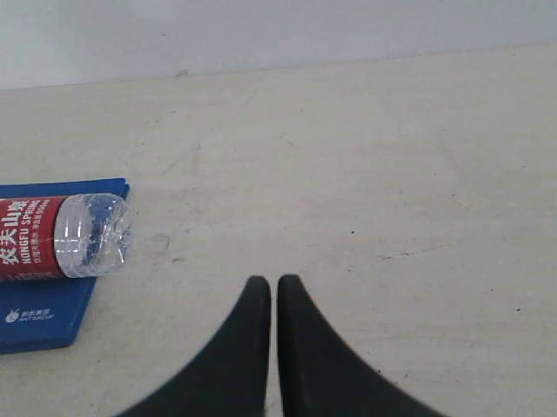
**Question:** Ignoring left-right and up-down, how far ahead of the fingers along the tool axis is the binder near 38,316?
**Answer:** 0.165 meters

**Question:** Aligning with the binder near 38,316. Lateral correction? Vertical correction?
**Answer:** 0.172 meters left, then 0.126 meters down

